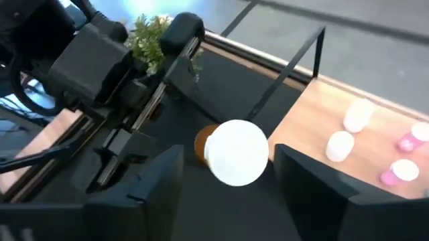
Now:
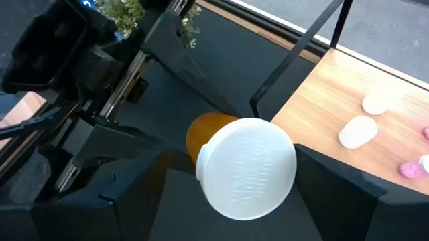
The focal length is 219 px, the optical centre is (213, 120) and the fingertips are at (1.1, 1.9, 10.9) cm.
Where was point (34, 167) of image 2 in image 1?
[91, 161]
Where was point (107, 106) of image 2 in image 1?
[138, 121]
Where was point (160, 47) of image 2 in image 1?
[177, 79]
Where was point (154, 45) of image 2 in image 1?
[173, 78]
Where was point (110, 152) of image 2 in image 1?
[142, 151]
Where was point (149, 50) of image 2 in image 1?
[169, 81]
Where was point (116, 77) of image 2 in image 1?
[145, 101]
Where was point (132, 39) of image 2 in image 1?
[158, 74]
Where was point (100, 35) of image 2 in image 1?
[138, 72]
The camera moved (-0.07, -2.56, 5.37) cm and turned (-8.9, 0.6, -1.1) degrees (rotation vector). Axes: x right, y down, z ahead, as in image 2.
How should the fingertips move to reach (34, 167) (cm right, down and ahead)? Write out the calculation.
In image 1: (91, 161)
Lens distortion: small
Corrected for the turn = (91, 161) rotated by (8.9, -0.6, 1.1) degrees = (90, 124)
Parallax in x = 90 − 34 = 56 px
Pixels from centre = 90 − 213 = -123 px
Depth = (focal length × move right − pixels from centre × move ahead) ÷ parallax = (219 × (-0.07) − (-123) × 5.37) ÷ 56 = (-15.33 − (-660.51)) ÷ 56 = 645.18 ÷ 56 = 11.5 cm
Right of the camera = (x − centre x) × depth ÷ focal length = (34 − 213) × 11.5 ÷ 219 = -9.4 cm
Down from the camera = (y − centre y) × depth ÷ focal length = (167 − 120) × 11.5 ÷ 219 = 2.5 cm
Offset = (right, down, depth) − fingertips = (-9.4, 2.5, 11.5) − (1.1, 1.9, 10.9) = (-10.5, 0.6, 0.6) cm
If I closed now, would that point be between the fingertips? no
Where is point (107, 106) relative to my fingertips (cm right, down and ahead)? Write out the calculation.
In image 1: (138, 121)
Lens distortion: small
Corrected for the turn = (138, 121) rotated by (8.9, -0.6, 1.1) degrees = (135, 85)
Parallax in x = 135 − 107 = 28 px
Pixels from centre = 135 − 213 = -78 px
Depth = (focal length × move right − pixels from centre × move ahead) ÷ parallax = (219 × (-0.07) − (-78) × 5.37) ÷ 28 = (-15.33 − (-418.86)) ÷ 28 = 403.53 ÷ 28 = 14.4 cm
Right of the camera = (x − centre x) × depth ÷ focal length = (107 − 213) × 14.4 ÷ 219 = -7.0 cm
Down from the camera = (y − centre y) × depth ÷ focal length = (106 − 120) × 14.4 ÷ 219 = -0.9 cm
Offset = (right, down, depth) − fingertips = (-7.0, -0.9, 14.4) − (1.1, 1.9, 10.9) = (-8.1, -2.8, 3.5) cm
If I closed now, would that point be between the fingertips? no
